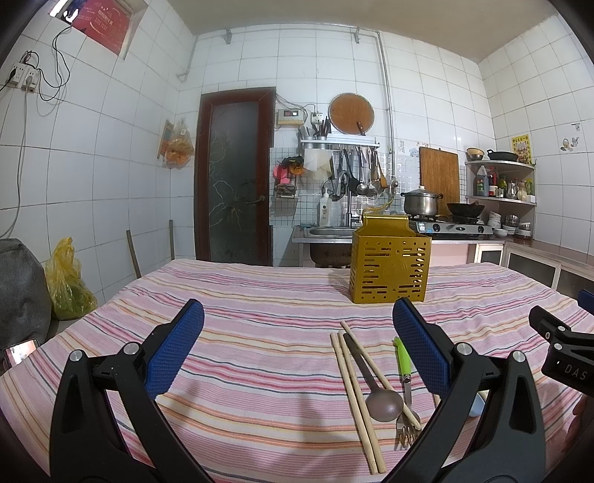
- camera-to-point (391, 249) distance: 0.4 m
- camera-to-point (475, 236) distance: 1.2 m
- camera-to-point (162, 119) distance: 1.5 m
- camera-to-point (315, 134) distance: 1.6 m
